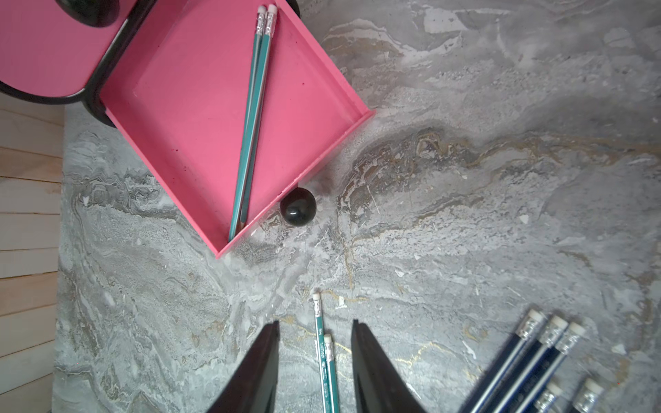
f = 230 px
Seen from the wrist camera, the round black knob at 297,204 sits off the gripper axis vertically, at 0.2 inches up.
The along-axis distance from the fingertips to the teal pencil at 315,296 works out to 4.0 inches.
The left/right gap between the gripper fingers and the round black knob at 297,204 measures 0.7 inches to the left.
From the viewpoint of this photo, the round black knob at 297,204 is 7.2 inches away.
